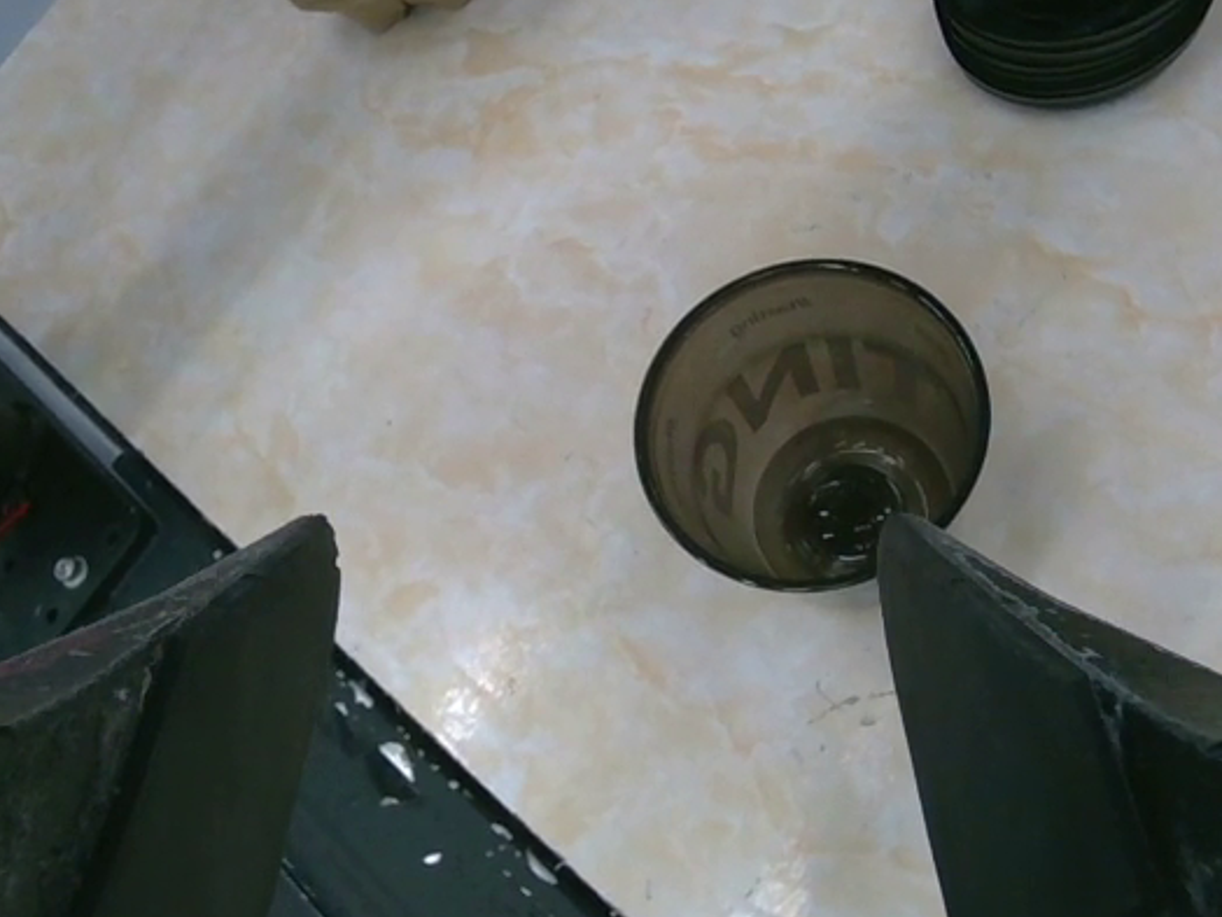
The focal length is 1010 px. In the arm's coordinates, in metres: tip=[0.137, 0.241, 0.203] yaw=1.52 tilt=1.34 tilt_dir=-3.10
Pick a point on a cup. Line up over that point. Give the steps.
Cup: at (817, 397)
Going straight down, the gripper lands at: (829, 723)
Gap right in the image ≈ 0.010 m
Gap up in the image ≈ 0.093 m
Image right, in the arm's axes = (cos(yaw), sin(yaw)) = (cos(1.52), sin(1.52)) = (0.051, 0.999)
Image up, in the arm's axes = (-sin(yaw), cos(yaw)) = (-0.999, 0.051)
Move = gap right × image right + gap up × image up = 0.010 × (0.051, 0.999) + 0.093 × (-0.999, 0.051) = (-0.092, 0.015) m
Target = tip + move = (0.137, 0.241) + (-0.092, 0.015) = (0.045, 0.256) m
Distance to move = √((-0.092)² + 0.015²) = 0.093 m
Already lined up (within 0.02 m)? 0.093 ≥ 0.02, so no
